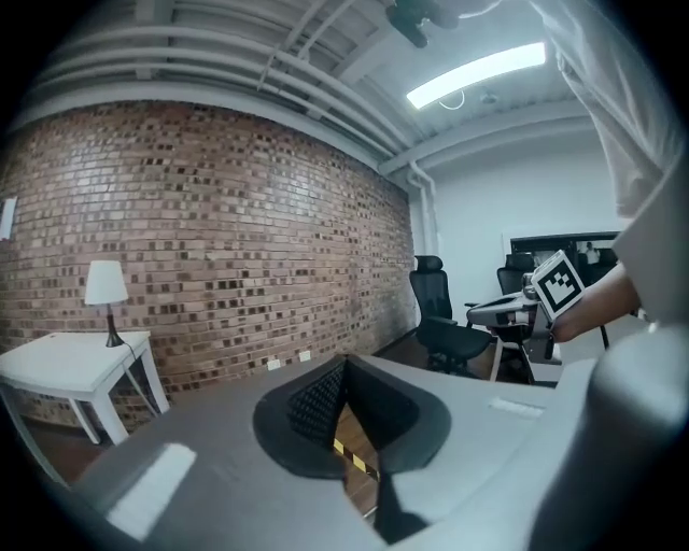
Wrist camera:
Question: Let me know the depth of the spot at x=367, y=170. Measure in m. Digits only.
Answer: 1.83

Question: Give me the range from the camera to the spot at x=329, y=313. Measure in m. Digits only.
Answer: 1.39

Question: How far into the scene is the spot at x=303, y=216, counting from the camera in m? Digits only.
Answer: 1.24

